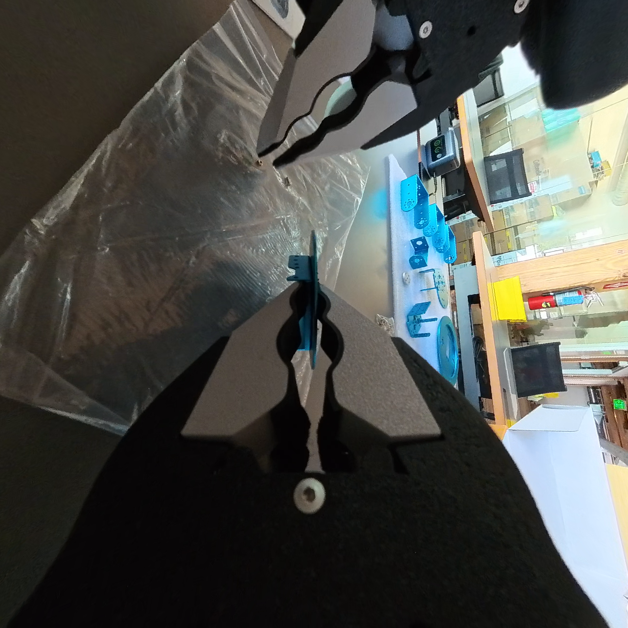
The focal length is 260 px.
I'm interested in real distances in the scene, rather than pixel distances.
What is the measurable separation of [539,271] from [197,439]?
276.4 cm

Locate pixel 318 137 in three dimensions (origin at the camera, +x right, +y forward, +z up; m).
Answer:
(0.003, 0.178, 0.119)

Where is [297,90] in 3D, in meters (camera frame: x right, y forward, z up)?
(-0.009, 0.150, 0.128)

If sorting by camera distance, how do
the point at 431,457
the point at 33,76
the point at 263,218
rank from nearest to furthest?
the point at 431,457
the point at 33,76
the point at 263,218

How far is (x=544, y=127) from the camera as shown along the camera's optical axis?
12.441 feet

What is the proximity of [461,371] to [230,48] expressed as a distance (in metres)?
1.325

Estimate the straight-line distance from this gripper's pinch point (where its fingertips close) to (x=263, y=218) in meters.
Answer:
0.078

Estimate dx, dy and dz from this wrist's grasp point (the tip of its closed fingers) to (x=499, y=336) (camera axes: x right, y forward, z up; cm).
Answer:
(84.5, 104.6, -11.6)

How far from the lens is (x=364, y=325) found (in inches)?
3.99

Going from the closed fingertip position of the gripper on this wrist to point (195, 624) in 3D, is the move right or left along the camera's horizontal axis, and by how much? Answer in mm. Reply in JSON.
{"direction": "left", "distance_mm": 16}

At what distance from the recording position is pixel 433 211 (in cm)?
48.7

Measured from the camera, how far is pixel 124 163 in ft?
0.423

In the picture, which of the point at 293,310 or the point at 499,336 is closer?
the point at 293,310

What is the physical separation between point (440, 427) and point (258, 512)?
0.150ft

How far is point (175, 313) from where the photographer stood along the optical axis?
0.453 feet

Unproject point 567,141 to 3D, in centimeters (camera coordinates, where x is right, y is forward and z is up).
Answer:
(347.6, 360.6, 236.6)

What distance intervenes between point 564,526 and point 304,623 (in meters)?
0.868

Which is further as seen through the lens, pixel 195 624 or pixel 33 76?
pixel 33 76

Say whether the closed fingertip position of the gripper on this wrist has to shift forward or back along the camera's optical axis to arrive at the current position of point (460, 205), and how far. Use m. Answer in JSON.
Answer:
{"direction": "forward", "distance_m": 1.816}

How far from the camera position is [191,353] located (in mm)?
141

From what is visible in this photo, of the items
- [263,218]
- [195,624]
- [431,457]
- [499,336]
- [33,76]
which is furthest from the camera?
[499,336]

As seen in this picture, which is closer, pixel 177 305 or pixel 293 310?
pixel 293 310

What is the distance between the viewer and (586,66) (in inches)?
3.07

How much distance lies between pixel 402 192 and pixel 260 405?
0.445m

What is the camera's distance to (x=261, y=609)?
3.8 cm

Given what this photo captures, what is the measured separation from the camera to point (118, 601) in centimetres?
3.8

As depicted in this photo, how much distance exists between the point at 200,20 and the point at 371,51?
0.412ft
